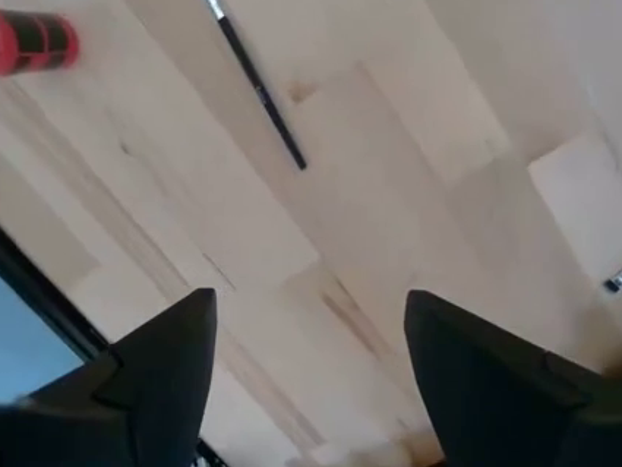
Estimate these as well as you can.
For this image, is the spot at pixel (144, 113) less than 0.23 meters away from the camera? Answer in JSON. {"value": false}
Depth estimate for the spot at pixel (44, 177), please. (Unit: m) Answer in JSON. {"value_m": 0.324}
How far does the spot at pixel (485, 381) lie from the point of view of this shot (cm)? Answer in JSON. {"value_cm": 7.6}
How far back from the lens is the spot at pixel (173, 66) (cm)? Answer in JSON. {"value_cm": 29.2}
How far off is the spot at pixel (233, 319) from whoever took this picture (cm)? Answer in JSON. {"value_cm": 36.2}
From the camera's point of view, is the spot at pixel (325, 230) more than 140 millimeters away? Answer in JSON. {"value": true}
